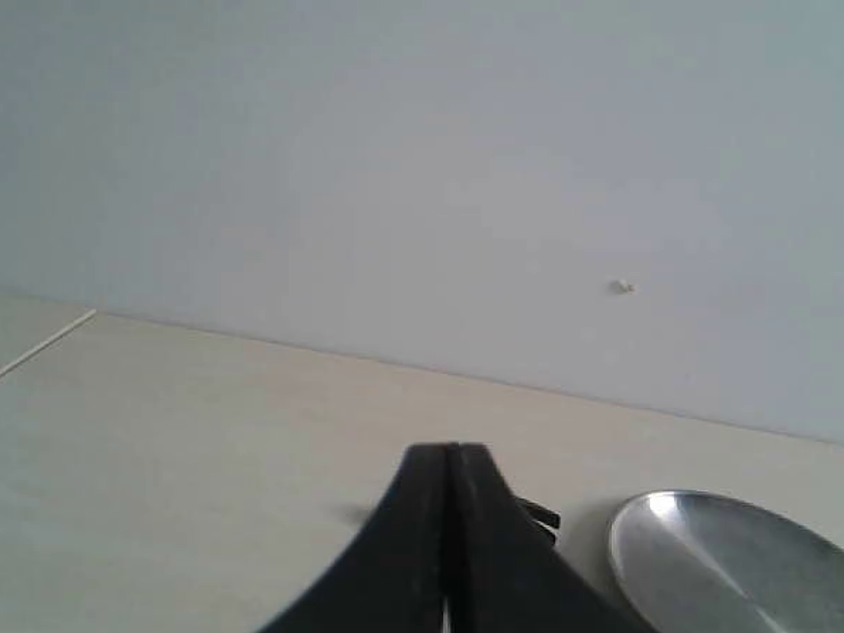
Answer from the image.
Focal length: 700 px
sideways move needed to align with the plate at (752, 586) in centimetres?
=> 20.7 cm right, approximately.
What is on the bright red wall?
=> The wall isn't red but pale grey, and it has just a small light-coloured spot or bump on it.
Gripper-frame vertical error to the plate at (752, 586) in centimetres?
=> Looks like 27.3 cm down.
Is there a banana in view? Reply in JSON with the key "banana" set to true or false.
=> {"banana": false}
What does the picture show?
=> A dark gripper reaches over a pale surface with a shiny silver dish at the lower right and a black object partly hidden behind the gripper, in front of a plain wall.
